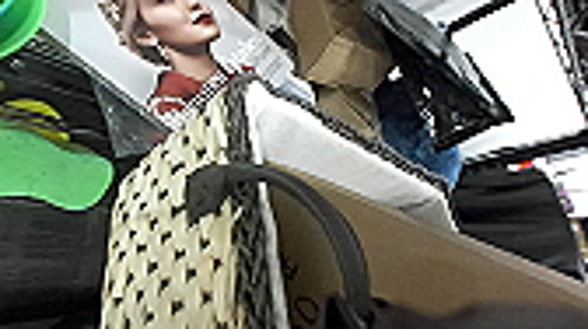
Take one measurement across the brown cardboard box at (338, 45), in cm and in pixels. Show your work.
Physical size ≈ 12.6 cm
Edges: (299, 45), (383, 45)
Size in pixels = 383 - 299 = 84 px
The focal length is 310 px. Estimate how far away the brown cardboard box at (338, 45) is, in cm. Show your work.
Depth = focal length * physical size / size in pixels = 310 * 12.6 / 84 = 46.5 cm
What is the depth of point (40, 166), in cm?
51.8
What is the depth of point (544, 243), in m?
1.159
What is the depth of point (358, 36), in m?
0.451
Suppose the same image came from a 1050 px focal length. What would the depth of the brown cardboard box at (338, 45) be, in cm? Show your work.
Depth = focal length * physical size / size in pixels = 1050 * 12.6 / 84 = 157.5 cm
